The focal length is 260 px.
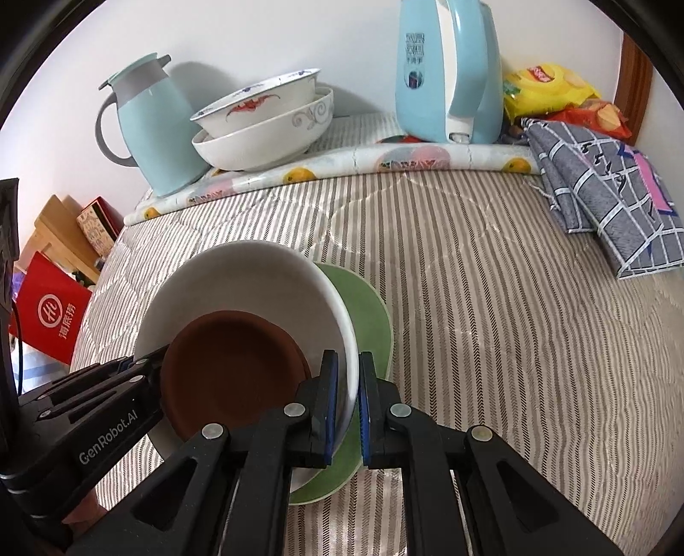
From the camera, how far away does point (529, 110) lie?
0.744 ft

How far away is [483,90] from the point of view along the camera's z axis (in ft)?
0.54

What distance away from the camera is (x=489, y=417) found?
0.14m

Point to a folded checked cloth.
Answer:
(607, 201)

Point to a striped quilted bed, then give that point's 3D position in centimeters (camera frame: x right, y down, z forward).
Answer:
(492,308), at (10.5, 1.2, 17.2)

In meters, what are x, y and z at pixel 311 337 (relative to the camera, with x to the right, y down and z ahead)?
(-0.018, 0.022, 0.126)

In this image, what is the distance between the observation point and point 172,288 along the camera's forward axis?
0.400 ft

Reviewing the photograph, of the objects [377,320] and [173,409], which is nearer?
[173,409]

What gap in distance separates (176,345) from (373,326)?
10.2cm

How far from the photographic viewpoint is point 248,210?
0.27m

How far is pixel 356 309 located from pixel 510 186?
23.0cm

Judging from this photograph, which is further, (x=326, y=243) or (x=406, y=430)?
(x=326, y=243)

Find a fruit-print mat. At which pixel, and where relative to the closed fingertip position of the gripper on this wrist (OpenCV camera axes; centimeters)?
[342,165], offset (-0.8, -17.0, 12.5)

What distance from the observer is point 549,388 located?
0.439 ft

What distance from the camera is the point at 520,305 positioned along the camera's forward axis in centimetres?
16.9

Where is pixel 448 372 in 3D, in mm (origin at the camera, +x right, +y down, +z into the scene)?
(65, 52, 156)

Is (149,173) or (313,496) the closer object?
(313,496)

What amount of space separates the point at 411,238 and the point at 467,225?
0.06 meters

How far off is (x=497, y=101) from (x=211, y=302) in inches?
14.10

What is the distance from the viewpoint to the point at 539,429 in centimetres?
12.2
